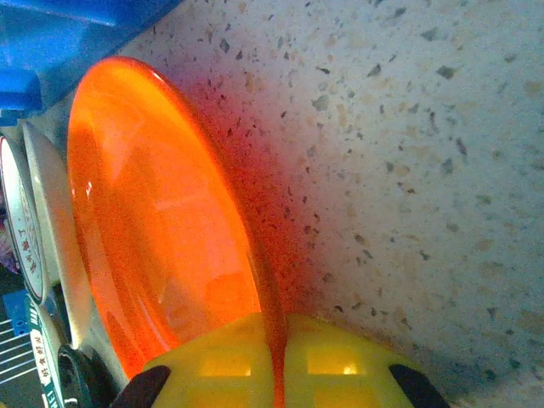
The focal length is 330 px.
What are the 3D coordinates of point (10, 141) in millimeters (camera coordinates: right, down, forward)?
(-246, -62, 309)

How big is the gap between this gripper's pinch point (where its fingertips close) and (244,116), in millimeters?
62

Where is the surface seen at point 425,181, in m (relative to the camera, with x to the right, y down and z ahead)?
(0.029, -0.005, 0.064)

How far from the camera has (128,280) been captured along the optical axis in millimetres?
169

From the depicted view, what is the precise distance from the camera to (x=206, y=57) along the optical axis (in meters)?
0.10

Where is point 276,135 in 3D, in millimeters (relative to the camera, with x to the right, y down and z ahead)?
(1, -19, 89)

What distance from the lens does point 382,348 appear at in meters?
0.07

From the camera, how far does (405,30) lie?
0.202 ft

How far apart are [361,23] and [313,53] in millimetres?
13

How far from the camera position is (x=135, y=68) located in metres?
0.10

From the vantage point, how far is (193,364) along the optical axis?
0.06m

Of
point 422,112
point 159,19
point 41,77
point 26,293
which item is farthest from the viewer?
point 26,293

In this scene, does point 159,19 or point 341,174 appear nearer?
point 341,174

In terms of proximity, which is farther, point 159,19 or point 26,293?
point 26,293

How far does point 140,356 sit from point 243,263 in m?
0.10

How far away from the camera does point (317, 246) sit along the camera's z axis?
86mm

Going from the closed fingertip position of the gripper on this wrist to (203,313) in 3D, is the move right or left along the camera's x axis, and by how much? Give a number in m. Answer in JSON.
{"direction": "left", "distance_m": 0.028}

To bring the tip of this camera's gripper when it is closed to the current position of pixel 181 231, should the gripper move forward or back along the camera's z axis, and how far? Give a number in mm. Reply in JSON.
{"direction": "forward", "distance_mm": 37}

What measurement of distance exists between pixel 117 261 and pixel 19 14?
11.3cm

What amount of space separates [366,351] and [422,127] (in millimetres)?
46

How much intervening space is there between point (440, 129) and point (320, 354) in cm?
5.0

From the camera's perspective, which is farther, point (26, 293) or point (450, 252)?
point (26, 293)

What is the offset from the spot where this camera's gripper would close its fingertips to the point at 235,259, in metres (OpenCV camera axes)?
(-0.014, -0.018, 0.015)

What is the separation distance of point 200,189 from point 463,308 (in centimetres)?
8.4

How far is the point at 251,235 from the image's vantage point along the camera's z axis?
0.265 feet

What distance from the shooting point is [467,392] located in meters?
0.07

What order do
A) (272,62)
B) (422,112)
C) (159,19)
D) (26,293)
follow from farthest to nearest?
(26,293)
(159,19)
(272,62)
(422,112)
